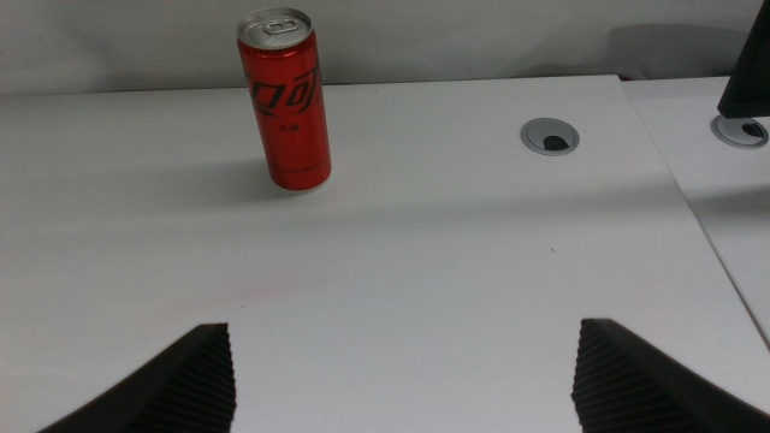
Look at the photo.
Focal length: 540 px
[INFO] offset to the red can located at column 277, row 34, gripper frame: 0.084 m left, 0.062 m up, 0.309 m forward
